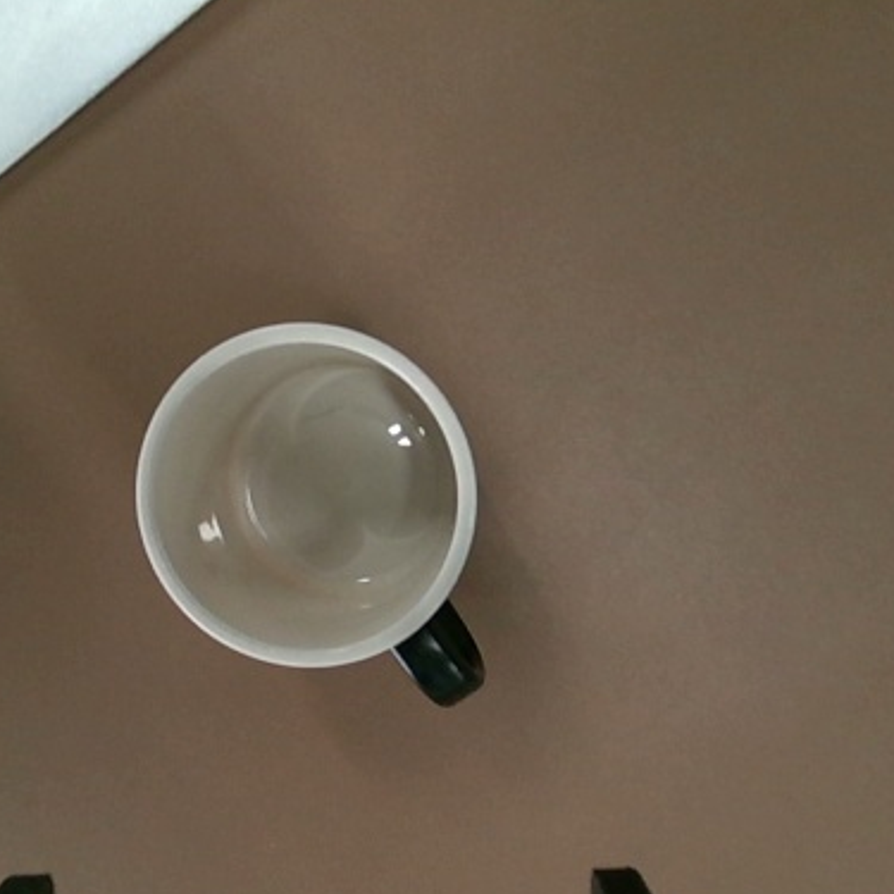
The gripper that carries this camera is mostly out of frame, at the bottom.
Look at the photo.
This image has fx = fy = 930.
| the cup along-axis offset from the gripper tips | 18.2 cm |
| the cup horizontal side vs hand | left |
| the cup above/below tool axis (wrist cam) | up: 7.0 cm |
